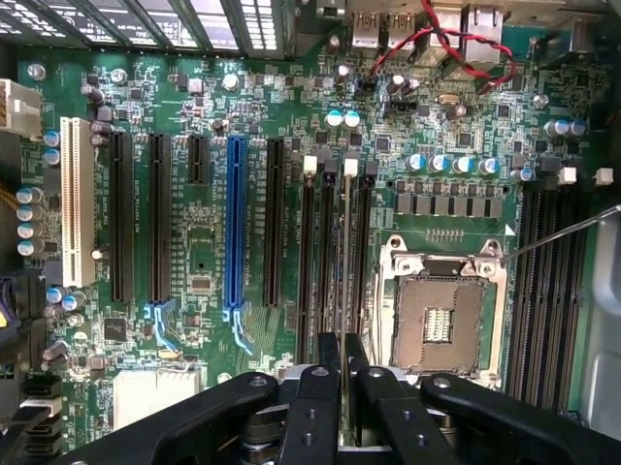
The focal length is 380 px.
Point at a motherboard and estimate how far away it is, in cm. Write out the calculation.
Position in the image: (240, 208)
Opposite edges: (20, 250), (524, 226)
Apparent span = sqrt((524 - 20)^2 + (250 - 226)^2) = 505 px
True span ≈ 27.7 cm
Depth = focal length * true span / apparent span = 380 * 27.7 / 505 = 20.8 cm
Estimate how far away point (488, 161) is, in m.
0.206
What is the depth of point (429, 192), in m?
0.214
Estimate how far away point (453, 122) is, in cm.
21.1
